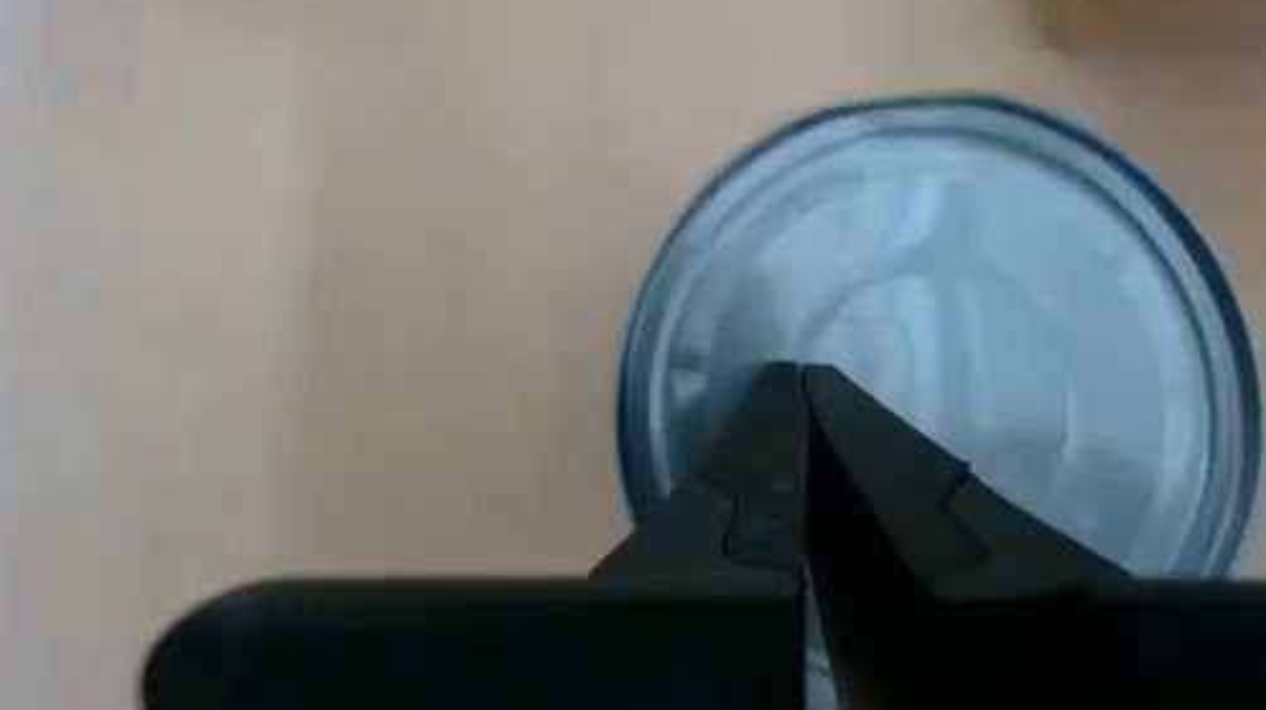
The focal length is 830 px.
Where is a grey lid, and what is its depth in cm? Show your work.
Location: (933, 245)
Edge pixels: (644, 285), (1251, 356)
Size in the image = √((1251 − 644)² + (356 − 285)²) = 611 px
True size ≈ 8.9 cm
Distance from the camera = focal length × true size / size in the image = 830 × 8.9 / 611 = 12.1 cm
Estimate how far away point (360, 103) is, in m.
0.122
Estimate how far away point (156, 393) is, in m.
0.119
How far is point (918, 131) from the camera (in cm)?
12.2
